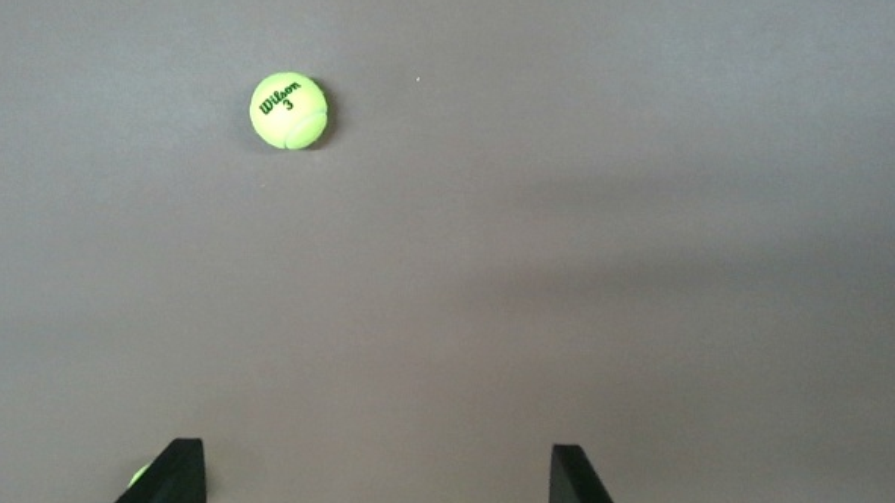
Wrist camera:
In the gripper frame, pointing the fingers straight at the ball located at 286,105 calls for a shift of 102 millimeters left and 161 millimeters up.
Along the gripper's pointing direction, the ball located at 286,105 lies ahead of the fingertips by 361 millimeters.
